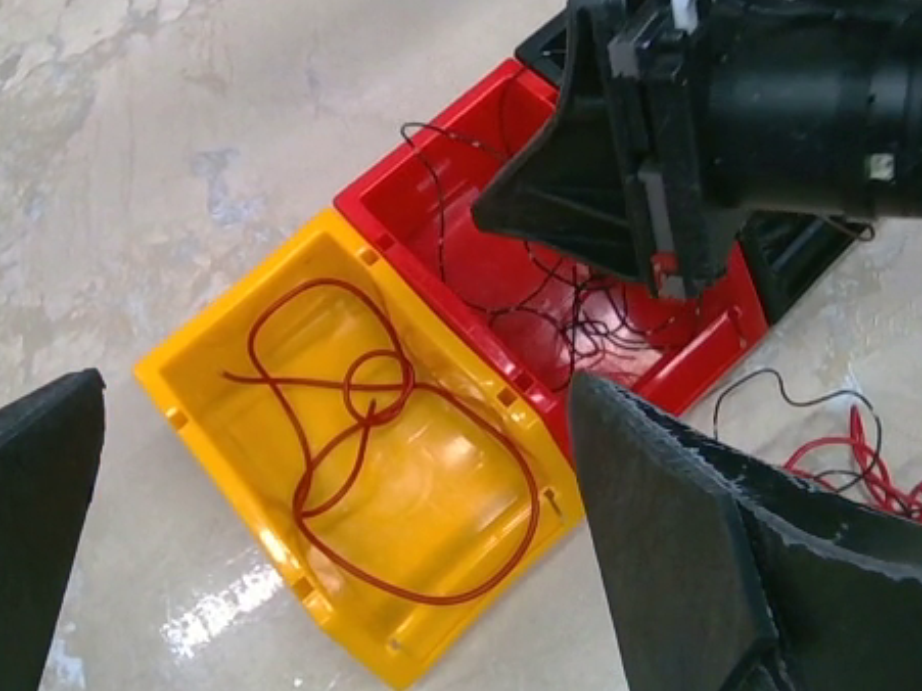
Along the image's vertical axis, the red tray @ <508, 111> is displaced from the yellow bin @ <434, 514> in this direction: up.
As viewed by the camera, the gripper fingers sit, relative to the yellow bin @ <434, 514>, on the left.
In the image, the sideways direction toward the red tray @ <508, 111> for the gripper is right.
